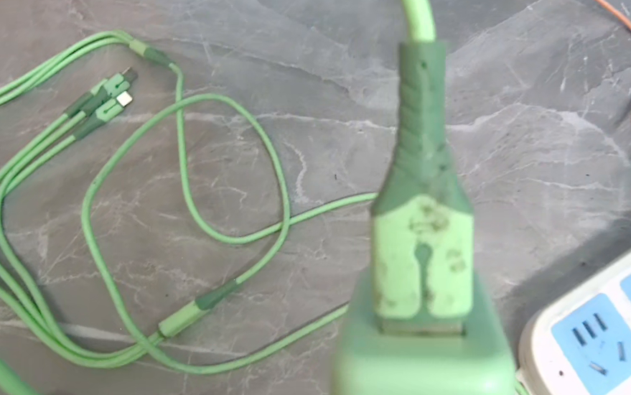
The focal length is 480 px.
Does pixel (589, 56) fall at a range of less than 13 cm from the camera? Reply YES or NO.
NO
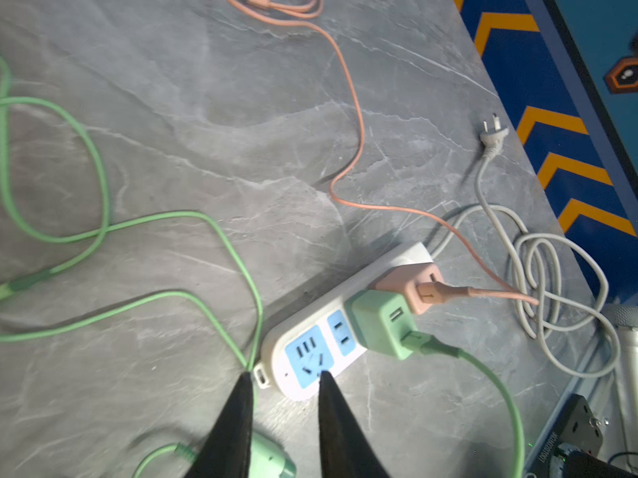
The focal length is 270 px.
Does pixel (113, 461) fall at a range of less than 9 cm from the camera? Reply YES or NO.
NO
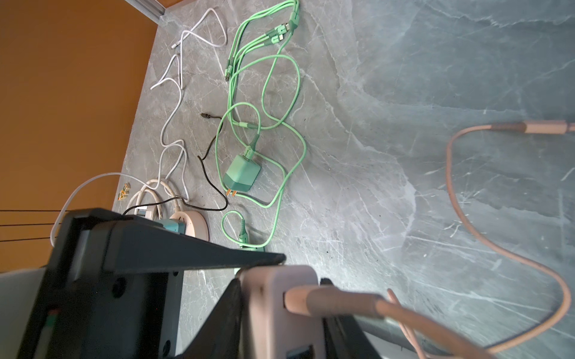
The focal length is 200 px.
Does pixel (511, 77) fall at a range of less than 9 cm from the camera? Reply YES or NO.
NO
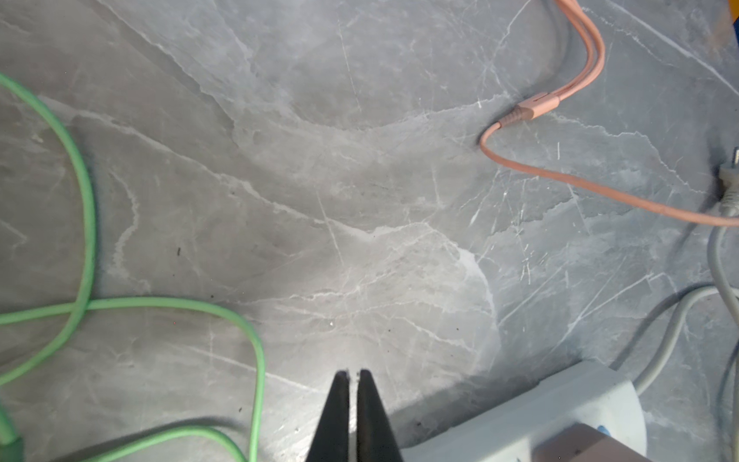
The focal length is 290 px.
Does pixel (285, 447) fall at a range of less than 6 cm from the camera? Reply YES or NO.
NO
